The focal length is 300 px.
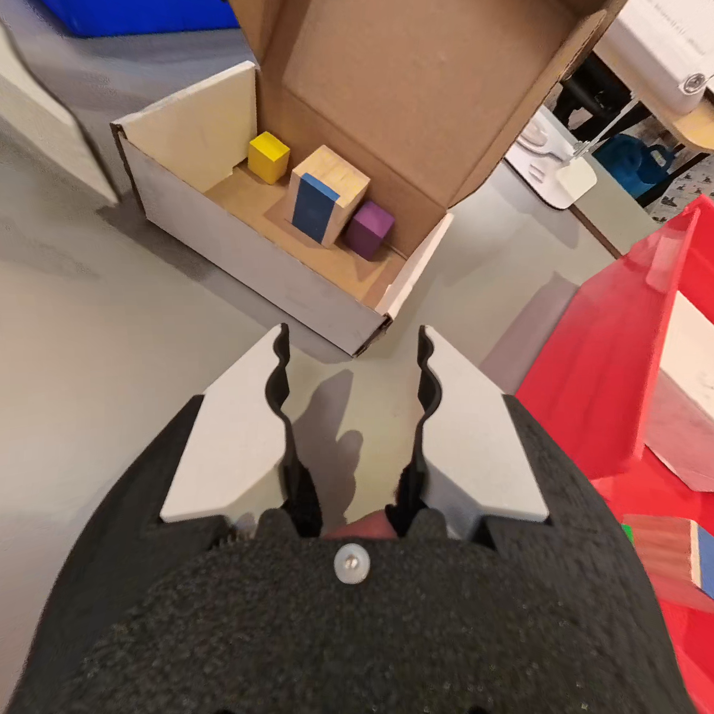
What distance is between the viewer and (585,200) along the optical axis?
1.305ft

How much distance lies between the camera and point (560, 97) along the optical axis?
166.5 centimetres

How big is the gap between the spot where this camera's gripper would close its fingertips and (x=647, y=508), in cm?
27.5

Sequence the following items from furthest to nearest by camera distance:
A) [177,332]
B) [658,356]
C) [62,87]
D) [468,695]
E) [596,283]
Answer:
[596,283]
[62,87]
[177,332]
[658,356]
[468,695]

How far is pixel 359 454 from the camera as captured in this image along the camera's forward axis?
17.6 cm

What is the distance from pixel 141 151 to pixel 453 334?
214 mm

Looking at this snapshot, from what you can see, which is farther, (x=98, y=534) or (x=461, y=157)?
(x=461, y=157)

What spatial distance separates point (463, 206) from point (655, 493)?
0.983 ft

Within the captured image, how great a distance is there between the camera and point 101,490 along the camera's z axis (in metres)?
0.131

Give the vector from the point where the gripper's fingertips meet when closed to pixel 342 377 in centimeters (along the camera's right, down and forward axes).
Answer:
(-0.8, 2.8, 3.7)

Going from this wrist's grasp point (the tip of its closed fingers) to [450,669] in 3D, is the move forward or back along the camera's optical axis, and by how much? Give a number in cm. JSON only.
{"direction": "back", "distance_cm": 11.3}

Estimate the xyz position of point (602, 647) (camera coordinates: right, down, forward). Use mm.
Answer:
(34, 40, 41)

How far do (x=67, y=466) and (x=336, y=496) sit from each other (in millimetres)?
122

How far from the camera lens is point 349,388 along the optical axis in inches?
7.42

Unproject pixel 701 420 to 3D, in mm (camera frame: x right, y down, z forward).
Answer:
(251, 46, 218)

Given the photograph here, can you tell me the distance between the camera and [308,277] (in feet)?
0.501

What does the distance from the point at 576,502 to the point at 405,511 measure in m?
0.123

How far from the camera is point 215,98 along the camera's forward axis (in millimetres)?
169

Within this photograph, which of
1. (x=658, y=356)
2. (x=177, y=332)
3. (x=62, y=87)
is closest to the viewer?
(x=658, y=356)

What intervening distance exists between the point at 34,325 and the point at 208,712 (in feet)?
0.601

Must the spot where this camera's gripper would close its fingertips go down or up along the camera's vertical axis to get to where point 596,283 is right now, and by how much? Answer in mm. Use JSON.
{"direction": "up", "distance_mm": 52}

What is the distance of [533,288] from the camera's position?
29.1cm

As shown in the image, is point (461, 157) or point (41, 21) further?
point (41, 21)

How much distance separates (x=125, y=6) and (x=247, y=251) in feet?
0.741

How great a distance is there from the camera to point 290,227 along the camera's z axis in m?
0.215

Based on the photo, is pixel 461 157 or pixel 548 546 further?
pixel 461 157

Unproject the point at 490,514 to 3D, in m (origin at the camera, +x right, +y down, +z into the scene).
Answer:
(0.027, 0.032, 0.061)
